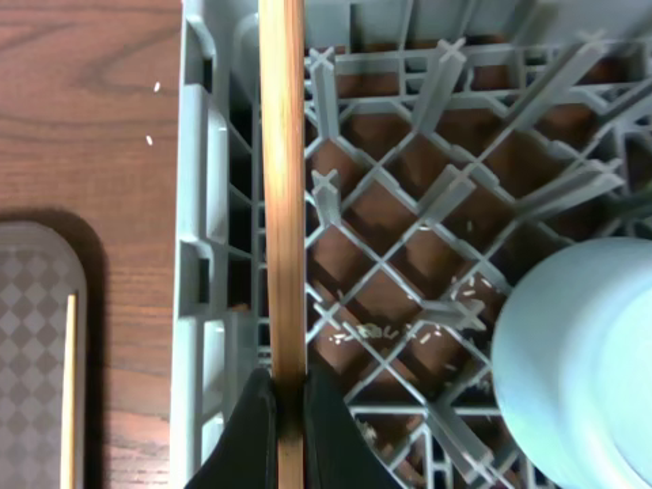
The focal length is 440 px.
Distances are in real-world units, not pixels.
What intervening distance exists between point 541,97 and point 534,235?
0.242 ft

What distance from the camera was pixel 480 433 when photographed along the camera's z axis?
0.786ft

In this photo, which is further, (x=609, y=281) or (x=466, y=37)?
(x=466, y=37)

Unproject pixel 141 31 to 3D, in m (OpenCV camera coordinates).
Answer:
(-0.127, -0.147, 0.293)

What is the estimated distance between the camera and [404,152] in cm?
26.3

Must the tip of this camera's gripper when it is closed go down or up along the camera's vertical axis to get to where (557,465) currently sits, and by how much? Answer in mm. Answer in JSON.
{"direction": "down", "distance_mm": 51}

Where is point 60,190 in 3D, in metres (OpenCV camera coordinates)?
(-0.177, -0.036, 0.280)

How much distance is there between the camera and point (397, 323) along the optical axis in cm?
25.3

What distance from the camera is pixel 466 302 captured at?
247 millimetres

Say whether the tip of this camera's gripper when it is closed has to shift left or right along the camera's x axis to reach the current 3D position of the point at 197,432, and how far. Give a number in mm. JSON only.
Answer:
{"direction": "left", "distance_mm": 42}

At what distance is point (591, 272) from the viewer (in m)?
0.17

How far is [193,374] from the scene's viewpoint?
16.5 cm

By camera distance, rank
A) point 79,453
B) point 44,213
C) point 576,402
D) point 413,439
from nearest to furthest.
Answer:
point 576,402
point 413,439
point 79,453
point 44,213

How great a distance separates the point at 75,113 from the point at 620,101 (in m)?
0.33

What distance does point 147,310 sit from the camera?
267 mm

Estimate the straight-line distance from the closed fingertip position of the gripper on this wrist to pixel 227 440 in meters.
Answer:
0.03

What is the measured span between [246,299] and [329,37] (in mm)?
155

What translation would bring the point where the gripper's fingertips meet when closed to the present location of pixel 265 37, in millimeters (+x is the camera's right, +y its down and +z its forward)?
(-3, -70, -20)

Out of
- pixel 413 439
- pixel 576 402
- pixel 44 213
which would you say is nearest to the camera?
pixel 576 402

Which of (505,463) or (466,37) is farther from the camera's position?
(466,37)

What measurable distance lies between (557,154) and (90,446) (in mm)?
321

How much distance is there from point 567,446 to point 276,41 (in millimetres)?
170

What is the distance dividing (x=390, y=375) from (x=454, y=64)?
15.9 centimetres

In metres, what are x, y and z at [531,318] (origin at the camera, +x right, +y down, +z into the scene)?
(0.083, 0.030, 0.185)

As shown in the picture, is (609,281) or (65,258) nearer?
(609,281)

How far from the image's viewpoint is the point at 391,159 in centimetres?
26.1

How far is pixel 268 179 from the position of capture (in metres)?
0.08
